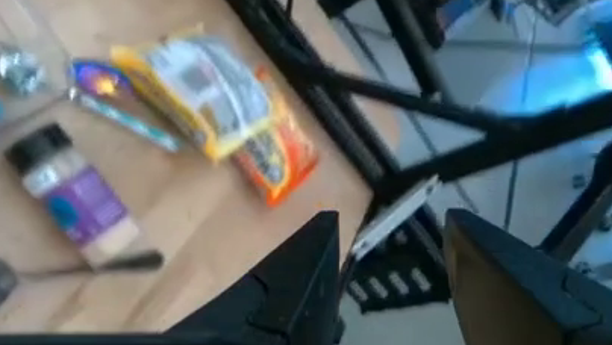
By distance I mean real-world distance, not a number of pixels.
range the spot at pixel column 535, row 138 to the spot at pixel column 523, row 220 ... 116.7 in.
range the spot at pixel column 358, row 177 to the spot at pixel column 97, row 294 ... 15.7 in.
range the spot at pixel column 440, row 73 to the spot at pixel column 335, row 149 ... 12.0 in.
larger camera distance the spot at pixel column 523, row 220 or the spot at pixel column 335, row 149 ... The spot at pixel column 523, row 220.
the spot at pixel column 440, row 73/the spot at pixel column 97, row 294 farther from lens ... The spot at pixel column 440, row 73.
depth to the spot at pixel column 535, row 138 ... 22.4 in.
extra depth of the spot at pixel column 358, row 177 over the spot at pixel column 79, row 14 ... 9.6 in.
